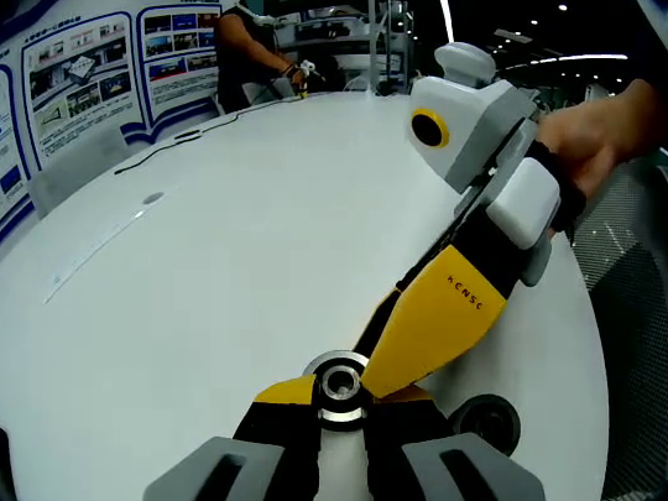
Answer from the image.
Check if the surface at (418, 191) is closer to camera than the metal wheel near (338, 386).
no
camera to the surface at (447, 126) distance pls
In cm, please. Round it.
13
the surface at (286, 181) further from lens than the surface at (410, 261)
yes
Range to the surface at (385, 38), in cm? Round it.
217
What's the length of the vector from the surface at (363, 469) to the metal wheel near (338, 386), in cm? Round it.
5
camera to the surface at (363, 469) distance pls
In cm, please. Round it.
10
